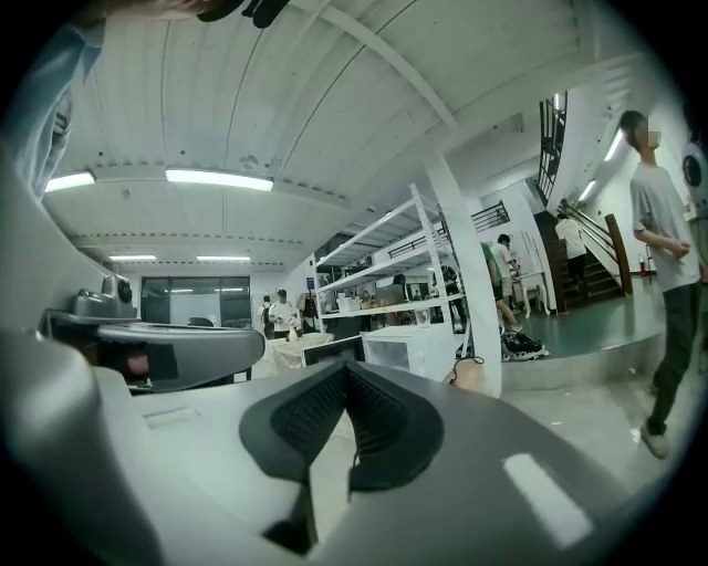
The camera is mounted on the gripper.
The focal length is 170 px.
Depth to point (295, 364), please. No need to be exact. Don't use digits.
one hundred seventy-five centimetres
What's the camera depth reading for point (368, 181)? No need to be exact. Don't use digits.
two hundred twenty-six centimetres
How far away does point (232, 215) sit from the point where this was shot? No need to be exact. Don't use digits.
two hundred forty centimetres
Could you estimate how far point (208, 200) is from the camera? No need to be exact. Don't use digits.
one hundred eighty-nine centimetres
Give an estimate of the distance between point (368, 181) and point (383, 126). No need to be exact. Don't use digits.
eighty-eight centimetres
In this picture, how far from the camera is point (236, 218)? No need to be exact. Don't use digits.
two hundred fifty-two centimetres
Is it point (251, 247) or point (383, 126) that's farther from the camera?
point (251, 247)
